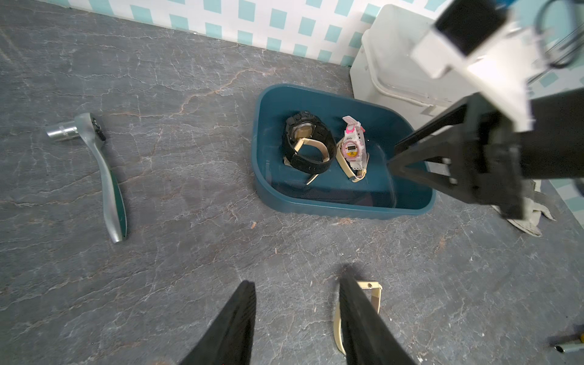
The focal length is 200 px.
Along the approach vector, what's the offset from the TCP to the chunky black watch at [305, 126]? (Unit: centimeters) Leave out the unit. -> 22.2
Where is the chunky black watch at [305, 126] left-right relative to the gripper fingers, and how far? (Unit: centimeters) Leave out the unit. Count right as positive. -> 1.5
